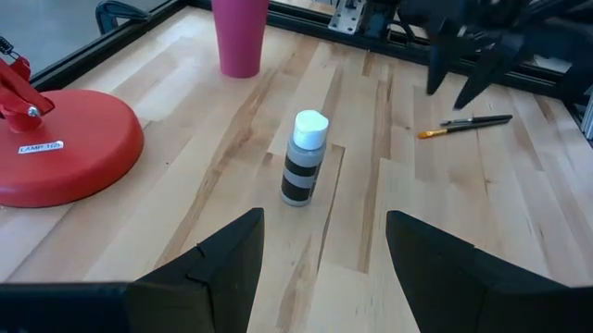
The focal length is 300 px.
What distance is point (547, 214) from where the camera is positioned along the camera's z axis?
1.126ft

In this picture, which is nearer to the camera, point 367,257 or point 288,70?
point 367,257

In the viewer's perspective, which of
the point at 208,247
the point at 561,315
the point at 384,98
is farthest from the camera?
the point at 384,98

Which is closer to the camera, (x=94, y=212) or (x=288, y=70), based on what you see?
(x=94, y=212)

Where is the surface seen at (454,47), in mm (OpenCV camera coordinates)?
(174, -136, 333)

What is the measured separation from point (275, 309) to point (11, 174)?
0.817 ft

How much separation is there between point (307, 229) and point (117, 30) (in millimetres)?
419

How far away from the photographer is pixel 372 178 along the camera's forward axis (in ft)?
1.124

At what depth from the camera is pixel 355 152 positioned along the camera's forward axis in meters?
0.367

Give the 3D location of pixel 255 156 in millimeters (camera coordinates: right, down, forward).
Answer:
(-50, -14, 340)

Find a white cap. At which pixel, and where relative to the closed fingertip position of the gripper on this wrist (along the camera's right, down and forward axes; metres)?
[310,129], offset (-0.001, -0.050, 0.125)

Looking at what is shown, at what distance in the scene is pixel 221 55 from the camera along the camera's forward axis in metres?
0.424

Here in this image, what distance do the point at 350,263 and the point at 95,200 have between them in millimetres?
241

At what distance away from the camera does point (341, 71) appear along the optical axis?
49.0 cm

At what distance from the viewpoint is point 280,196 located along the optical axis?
30.8cm

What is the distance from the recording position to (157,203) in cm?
28.3

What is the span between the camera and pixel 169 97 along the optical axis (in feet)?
1.268

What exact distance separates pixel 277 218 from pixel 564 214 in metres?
0.337
